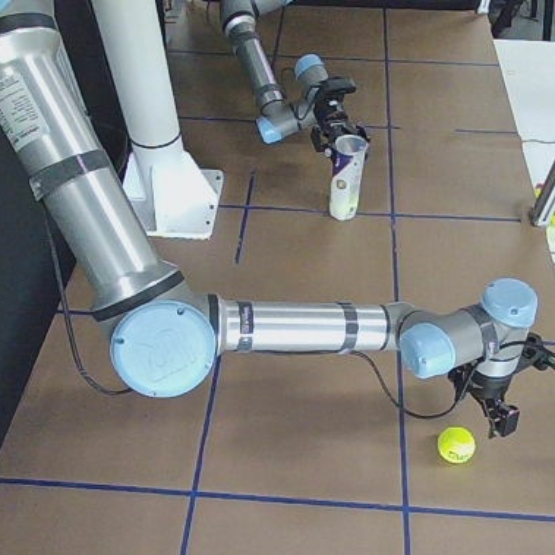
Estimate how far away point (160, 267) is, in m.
0.625
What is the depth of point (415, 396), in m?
1.143
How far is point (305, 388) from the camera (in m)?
1.155
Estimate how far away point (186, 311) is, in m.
0.605
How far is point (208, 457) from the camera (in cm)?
106.3
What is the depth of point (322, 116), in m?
1.340
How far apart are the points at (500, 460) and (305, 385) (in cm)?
41.7
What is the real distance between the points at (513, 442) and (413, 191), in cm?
77.1
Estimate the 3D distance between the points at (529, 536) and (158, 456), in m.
0.709
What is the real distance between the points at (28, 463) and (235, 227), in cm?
75.5
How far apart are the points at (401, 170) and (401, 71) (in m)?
0.555
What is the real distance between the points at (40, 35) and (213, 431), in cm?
74.3
